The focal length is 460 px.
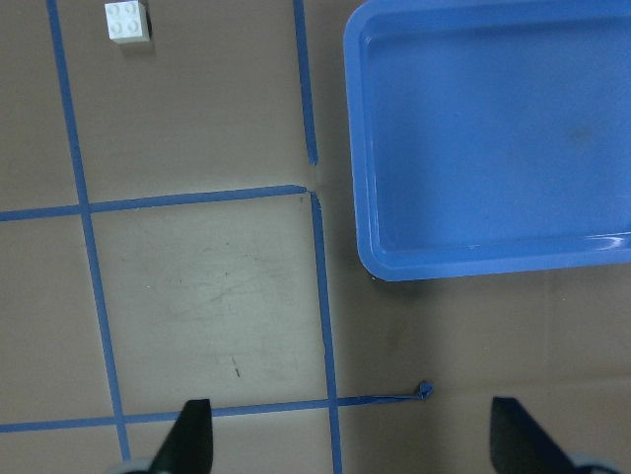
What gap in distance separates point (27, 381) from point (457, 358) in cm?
48.4

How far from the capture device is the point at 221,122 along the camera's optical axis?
0.468 metres

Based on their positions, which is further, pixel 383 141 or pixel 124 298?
pixel 124 298

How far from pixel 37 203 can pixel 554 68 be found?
550 mm

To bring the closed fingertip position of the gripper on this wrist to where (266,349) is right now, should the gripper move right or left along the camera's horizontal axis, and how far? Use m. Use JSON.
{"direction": "left", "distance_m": 0.071}

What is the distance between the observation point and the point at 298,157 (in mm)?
473

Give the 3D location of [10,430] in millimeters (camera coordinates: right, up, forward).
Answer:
(-356, -223, 521)

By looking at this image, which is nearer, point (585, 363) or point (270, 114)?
point (270, 114)

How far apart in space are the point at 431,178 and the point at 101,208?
1.143 ft

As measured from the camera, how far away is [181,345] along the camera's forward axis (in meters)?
0.504

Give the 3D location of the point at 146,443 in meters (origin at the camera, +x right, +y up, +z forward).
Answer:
(-0.199, -0.238, 0.523)

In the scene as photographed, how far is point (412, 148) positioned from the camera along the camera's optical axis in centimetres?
46.8

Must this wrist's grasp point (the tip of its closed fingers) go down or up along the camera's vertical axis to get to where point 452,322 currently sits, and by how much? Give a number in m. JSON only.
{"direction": "down", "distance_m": 0.035}

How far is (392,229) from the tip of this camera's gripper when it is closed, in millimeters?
334

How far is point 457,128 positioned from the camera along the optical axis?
0.464 meters

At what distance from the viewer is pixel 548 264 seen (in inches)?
17.88

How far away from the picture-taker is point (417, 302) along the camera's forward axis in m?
0.495

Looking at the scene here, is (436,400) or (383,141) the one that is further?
(436,400)

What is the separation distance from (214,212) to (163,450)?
0.384 m

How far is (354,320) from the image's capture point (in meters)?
0.499

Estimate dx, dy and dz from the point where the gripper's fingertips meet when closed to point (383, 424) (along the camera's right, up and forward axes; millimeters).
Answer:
(60, -154, 357)

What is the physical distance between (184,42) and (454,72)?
271mm

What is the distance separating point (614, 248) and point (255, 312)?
375mm

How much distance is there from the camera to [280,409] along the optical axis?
515mm

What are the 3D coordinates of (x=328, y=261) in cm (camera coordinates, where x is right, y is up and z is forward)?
(1.0, -2.7, 48.9)
